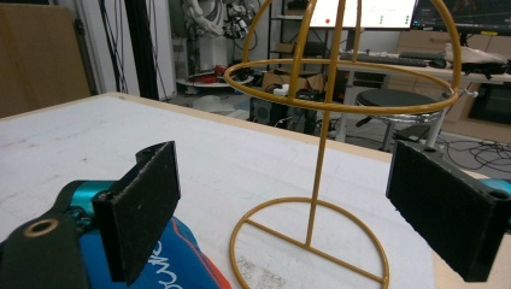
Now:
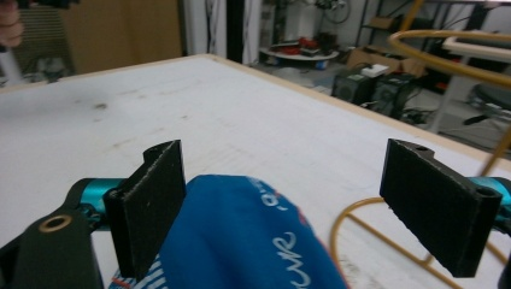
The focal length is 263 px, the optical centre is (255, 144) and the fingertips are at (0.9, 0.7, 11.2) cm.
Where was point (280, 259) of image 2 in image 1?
[151, 265]
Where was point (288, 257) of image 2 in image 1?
[157, 262]
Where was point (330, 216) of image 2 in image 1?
[230, 225]
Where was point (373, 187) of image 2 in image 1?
[268, 192]
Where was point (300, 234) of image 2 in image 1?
[170, 242]
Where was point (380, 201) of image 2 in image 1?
[274, 203]
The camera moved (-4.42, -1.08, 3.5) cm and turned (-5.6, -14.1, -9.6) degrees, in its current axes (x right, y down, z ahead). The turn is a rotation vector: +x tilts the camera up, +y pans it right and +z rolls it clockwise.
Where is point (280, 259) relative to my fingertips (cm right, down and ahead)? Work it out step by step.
Match in image 1: (151, 265)
Lens distortion: small
Corrected for the turn = (151, 265) rotated by (5.6, 14.1, 9.6) degrees = (208, 216)
Disparity in x = 208 − 280 = -72 px
Pixels from centre = 208 − 255 = -47 px
Depth = (focal length × move right − pixels from centre × move ahead) ÷ disparity = (263 × (-4.42) − (-47) × 3.5) ÷ (-72) = (-1162.46 − (-164.5)) ÷ (-72) = -997.96 ÷ (-72) = 13.9 cm
Right of the camera = (x − centre x) × depth ÷ focal length = (280 − 255) × 13.9 ÷ 263 = 1.3 cm
Down from the camera = (y − centre y) × depth ÷ focal length = (259 − 144) × 13.9 ÷ 263 = 6.1 cm
From the fingertips = (right, down, depth) − fingertips = (1.3, 6.1, 13.9) − (0.9, 0.7, 11.2) = (0.4, 5.4, 2.7) cm
Between the fingers? no
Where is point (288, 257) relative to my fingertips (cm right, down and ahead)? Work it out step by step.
Match in image 1: (157, 262)
Lens distortion: small
Corrected for the turn = (157, 262) rotated by (5.6, 14.1, 9.6) degrees = (213, 215)
Disparity in x = 213 − 288 = -75 px
Pixels from centre = 213 − 255 = -42 px
Depth = (focal length × move right − pixels from centre × move ahead) ÷ disparity = (263 × (-4.42) − (-42) × 3.5) ÷ (-75) = (-1162.46 − (-147)) ÷ (-75) = -1015.46 ÷ (-75) = 13.5 cm
Right of the camera = (x − centre x) × depth ÷ focal length = (288 − 255) × 13.5 ÷ 263 = 1.7 cm
Down from the camera = (y − centre y) × depth ÷ focal length = (257 − 144) × 13.5 ÷ 263 = 5.8 cm
From the fingertips = (right, down, depth) − fingertips = (1.7, 5.8, 13.5) − (0.9, 0.7, 11.2) = (0.8, 5.1, 2.3) cm
Between the fingers? no
